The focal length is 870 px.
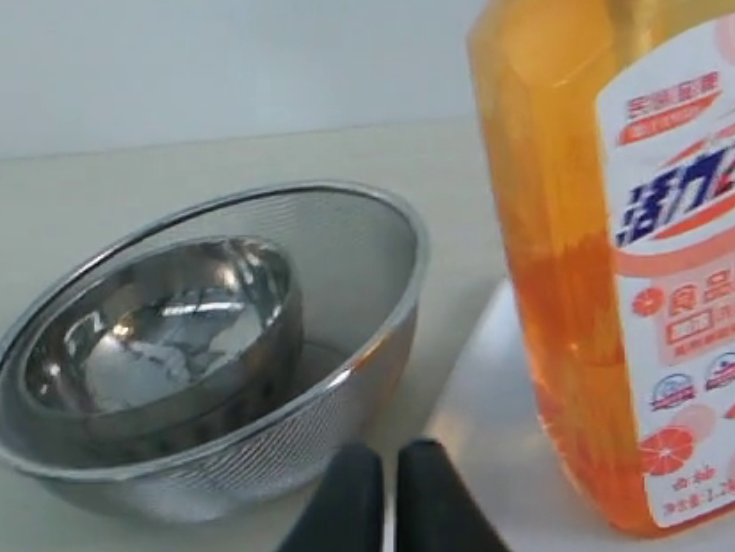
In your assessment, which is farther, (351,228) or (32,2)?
(32,2)

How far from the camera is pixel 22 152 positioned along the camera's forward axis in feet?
3.164

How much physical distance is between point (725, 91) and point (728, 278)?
6.3cm

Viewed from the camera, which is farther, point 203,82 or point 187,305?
point 203,82

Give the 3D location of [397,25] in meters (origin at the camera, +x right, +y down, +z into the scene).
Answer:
(0.024, -0.199, 0.696)

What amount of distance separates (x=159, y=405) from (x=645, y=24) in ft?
0.827

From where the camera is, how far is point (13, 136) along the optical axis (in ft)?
3.129

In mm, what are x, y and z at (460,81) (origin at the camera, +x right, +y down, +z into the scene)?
(75, -157, 703)

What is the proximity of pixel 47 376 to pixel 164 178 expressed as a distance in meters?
0.397

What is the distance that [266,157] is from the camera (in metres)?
0.779

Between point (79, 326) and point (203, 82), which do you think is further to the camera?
point (203, 82)

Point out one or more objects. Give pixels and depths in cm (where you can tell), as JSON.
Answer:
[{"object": "outer steel bowl", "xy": [212, 353]}, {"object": "orange soap bottle", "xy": [655, 198], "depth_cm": 24.6}]

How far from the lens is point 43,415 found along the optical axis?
15.84 inches

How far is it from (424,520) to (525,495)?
28.8 cm

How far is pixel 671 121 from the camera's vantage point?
0.234m

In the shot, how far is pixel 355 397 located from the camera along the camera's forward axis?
36.0cm

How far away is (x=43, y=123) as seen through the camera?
3.032ft

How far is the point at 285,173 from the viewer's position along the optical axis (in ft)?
2.416
